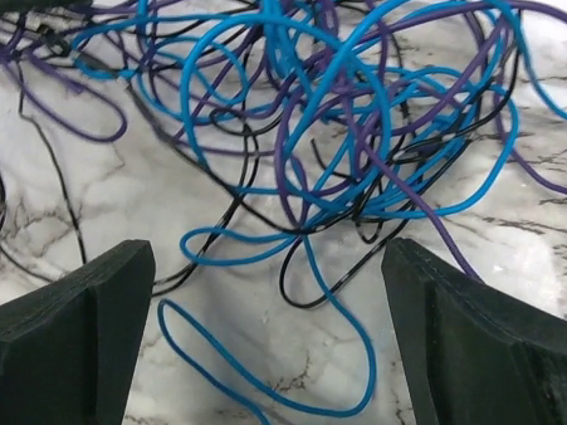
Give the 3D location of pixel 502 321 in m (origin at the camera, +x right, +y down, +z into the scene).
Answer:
(0.037, 0.018, 0.083)

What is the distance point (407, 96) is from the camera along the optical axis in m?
0.156

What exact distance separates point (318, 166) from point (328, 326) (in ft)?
0.172

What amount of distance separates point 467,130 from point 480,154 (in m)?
0.010

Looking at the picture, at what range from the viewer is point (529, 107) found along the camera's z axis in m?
0.152

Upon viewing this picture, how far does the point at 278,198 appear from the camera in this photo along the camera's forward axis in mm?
169

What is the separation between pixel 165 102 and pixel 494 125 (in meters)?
0.117

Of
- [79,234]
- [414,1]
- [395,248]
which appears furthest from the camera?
[79,234]

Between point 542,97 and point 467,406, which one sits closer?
point 467,406

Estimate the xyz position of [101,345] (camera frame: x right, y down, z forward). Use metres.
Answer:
(-0.040, 0.029, 0.110)

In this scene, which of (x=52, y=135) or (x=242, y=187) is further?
(x=52, y=135)

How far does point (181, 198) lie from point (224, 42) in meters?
0.059

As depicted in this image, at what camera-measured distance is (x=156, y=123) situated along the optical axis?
0.186m

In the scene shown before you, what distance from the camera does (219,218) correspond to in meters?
0.174

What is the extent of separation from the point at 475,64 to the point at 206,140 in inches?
3.70

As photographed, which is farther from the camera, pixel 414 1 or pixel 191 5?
pixel 191 5

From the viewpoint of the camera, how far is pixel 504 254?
0.148 m

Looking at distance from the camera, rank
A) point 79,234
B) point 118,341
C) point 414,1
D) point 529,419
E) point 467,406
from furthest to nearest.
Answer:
1. point 79,234
2. point 414,1
3. point 118,341
4. point 467,406
5. point 529,419

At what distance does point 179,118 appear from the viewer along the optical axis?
7.15 inches

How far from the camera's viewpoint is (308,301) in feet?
0.530

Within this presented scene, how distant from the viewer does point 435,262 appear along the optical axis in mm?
119

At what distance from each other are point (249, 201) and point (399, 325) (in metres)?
0.065

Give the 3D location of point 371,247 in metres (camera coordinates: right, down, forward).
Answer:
(0.028, 0.011, 0.159)
